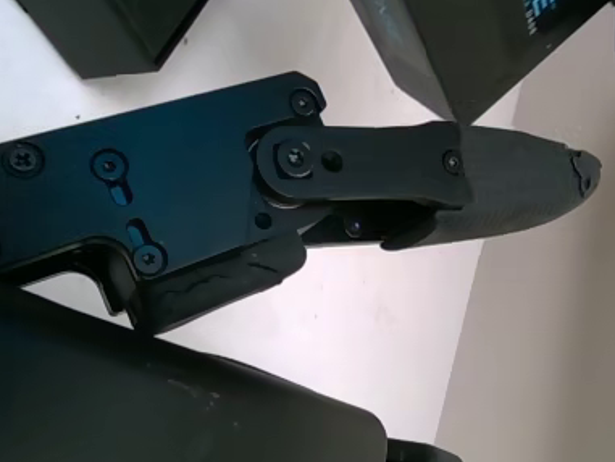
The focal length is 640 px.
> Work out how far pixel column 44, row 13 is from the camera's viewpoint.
I'd say 0.216 m.
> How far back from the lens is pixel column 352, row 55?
Maybe 0.452 m.
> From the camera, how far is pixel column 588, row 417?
Close to 0.781 m.
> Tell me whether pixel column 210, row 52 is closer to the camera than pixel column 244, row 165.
No
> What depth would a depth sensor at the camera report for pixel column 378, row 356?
The camera is 0.550 m from pixel column 378, row 356.
